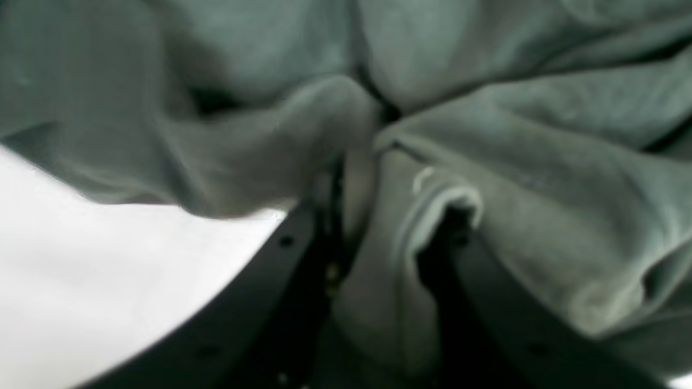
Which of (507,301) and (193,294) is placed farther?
(193,294)

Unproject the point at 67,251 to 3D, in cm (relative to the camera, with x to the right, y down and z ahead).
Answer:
(-13.0, 2.7, 20.2)

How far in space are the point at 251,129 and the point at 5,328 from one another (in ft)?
0.565

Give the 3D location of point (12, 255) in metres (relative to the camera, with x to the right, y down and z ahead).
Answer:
(-0.157, 0.029, 0.206)

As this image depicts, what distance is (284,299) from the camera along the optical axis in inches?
2.86

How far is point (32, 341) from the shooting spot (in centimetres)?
20.6

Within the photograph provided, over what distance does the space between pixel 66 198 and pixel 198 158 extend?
10.3 centimetres

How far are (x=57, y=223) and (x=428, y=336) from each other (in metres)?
0.192

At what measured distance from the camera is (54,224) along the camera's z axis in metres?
0.203

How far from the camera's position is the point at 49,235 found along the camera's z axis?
20.3cm

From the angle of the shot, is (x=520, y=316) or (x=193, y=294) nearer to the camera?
(x=520, y=316)

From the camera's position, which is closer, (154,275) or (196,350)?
(196,350)

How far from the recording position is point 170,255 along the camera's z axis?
0.196 meters

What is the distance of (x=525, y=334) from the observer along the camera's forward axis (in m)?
0.060

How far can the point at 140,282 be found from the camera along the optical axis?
199mm

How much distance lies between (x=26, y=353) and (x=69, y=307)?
0.106 feet

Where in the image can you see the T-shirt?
(532, 156)

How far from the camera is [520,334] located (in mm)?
60
